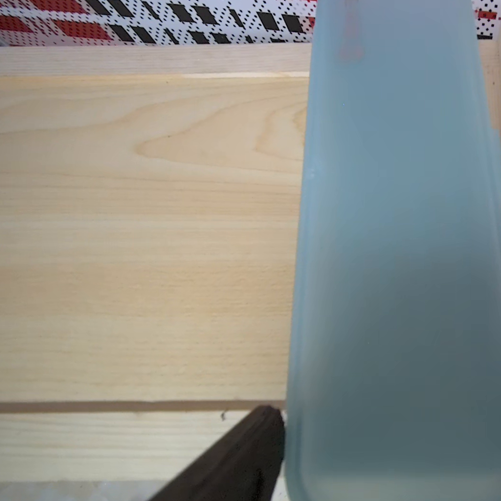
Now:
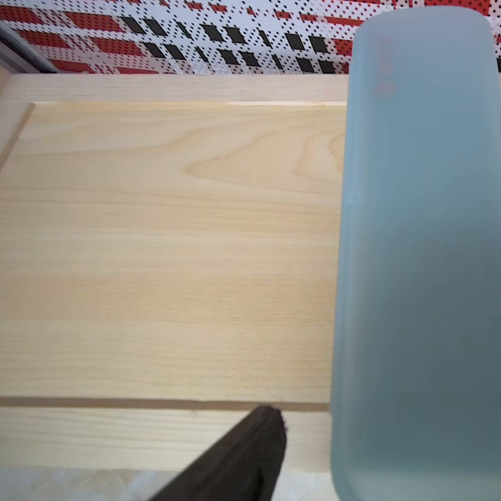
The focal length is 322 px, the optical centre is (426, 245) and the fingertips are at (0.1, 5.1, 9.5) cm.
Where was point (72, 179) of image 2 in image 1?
[6, 161]
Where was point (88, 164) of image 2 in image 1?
[25, 144]
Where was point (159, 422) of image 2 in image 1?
[100, 427]
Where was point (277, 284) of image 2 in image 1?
[235, 271]
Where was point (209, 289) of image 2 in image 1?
[158, 278]
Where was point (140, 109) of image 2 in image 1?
[85, 84]
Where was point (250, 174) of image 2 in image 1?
[206, 152]
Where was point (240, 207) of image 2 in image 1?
[195, 188]
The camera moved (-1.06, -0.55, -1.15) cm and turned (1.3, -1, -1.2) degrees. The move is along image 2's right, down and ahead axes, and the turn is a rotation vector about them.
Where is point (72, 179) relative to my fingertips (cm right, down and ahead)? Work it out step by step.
Same point in image 1: (6, 161)
Lens distortion: small
Without the rotation = (6, 161) rotated by (-1.3, 1, 1.2) degrees = (25, 162)
Shift in x = 25 - 72 = -47 px
Pixels from centre = 25 - 426 = -401 px
Depth = (focal length * move right - pixels from centre * move ahead) / shift = (322 * (-1.06) - (-401) * (-1.15)) / (-47) = (-341.32 - 461.15) / (-47) = -802.47 / (-47) = 17.1 cm
Right of the camera: about -18.9 cm
Down from the camera: about -3.3 cm
Offset = (right, down, depth) - fingertips = (-18.9, -3.3, 17.1) - (0.1, 5.1, 9.5) = (-19.0, -8.4, 7.6) cm
Would closing now pinch that exact spot? no
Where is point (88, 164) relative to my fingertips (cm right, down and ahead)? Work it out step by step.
Same point in image 1: (25, 144)
Lens distortion: small
Without the rotation = (25, 144) rotated by (-1.3, 1, 1.2) degrees = (44, 146)
Shift in x = 44 - 88 = -44 px
Pixels from centre = 44 - 426 = -382 px
Depth = (focal length * move right - pixels from centre * move ahead) / shift = (322 * (-1.06) - (-382) * (-1.15)) / (-44) = (-341.32 - 439.3) / (-44) = -780.62 / (-44) = 17.7 cm
Right of the camera: about -18.7 cm
Down from the camera: about -4.2 cm
Offset = (right, down, depth) - fingertips = (-18.7, -4.2, 17.7) - (0.1, 5.1, 9.5) = (-18.8, -9.3, 8.2) cm
Would closing now pinch that exact spot? no
